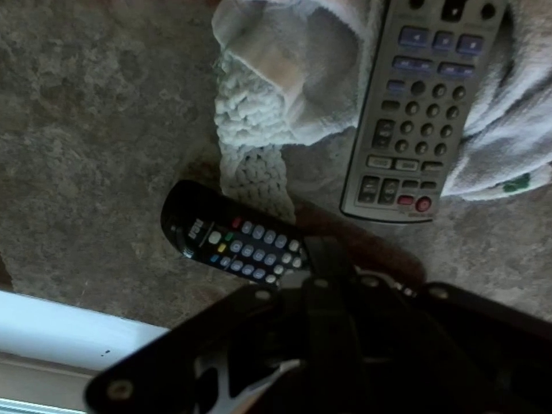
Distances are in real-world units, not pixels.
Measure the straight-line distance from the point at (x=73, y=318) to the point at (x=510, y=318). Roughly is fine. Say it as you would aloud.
three hundred seventy-five millimetres

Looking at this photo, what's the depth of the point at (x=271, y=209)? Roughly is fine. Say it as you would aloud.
two hundred eighty-six millimetres

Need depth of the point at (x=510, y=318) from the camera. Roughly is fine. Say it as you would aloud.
one hundred twelve millimetres

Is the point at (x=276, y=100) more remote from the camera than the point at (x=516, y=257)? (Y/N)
N

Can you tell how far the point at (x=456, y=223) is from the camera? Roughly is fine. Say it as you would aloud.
three hundred eighteen millimetres

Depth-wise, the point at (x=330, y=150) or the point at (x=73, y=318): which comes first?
the point at (x=330, y=150)

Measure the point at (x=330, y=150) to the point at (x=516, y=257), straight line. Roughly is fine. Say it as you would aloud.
one hundred eighty-six millimetres

